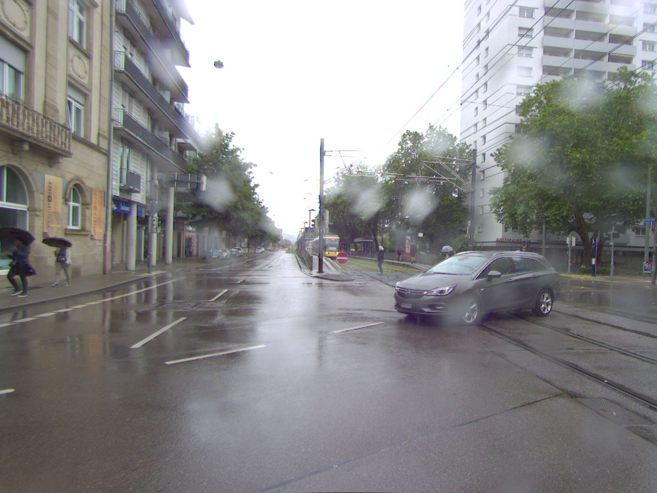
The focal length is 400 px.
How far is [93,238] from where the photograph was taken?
19.2 meters

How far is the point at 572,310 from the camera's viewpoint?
9953mm

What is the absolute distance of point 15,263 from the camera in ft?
40.1

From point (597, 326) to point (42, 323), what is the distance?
17.4m

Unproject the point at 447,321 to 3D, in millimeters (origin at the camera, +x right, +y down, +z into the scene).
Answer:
(2446, 1474, 8143)

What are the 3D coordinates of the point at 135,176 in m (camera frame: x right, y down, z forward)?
(-10.74, -3.76, 23.40)

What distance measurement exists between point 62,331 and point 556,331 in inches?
620

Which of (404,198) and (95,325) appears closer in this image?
(95,325)

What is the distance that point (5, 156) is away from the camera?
1339cm

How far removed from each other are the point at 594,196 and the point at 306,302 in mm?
34967

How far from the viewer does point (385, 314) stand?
8.63m

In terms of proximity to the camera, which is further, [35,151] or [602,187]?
[602,187]

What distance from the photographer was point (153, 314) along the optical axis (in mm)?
23674

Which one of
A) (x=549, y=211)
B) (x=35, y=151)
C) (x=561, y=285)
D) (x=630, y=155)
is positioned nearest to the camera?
(x=561, y=285)

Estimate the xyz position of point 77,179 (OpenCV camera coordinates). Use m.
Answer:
(-10.54, -2.69, 17.72)

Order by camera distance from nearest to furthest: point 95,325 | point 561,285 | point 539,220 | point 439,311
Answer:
1. point 439,311
2. point 561,285
3. point 95,325
4. point 539,220

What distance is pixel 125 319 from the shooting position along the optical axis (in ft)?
80.4

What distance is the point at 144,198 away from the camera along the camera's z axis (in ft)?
87.4

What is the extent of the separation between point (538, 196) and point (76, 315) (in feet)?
137

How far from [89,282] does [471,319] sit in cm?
1411

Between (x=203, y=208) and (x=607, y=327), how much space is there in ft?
124

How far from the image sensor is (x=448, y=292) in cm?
798

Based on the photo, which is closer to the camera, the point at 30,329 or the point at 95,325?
the point at 30,329
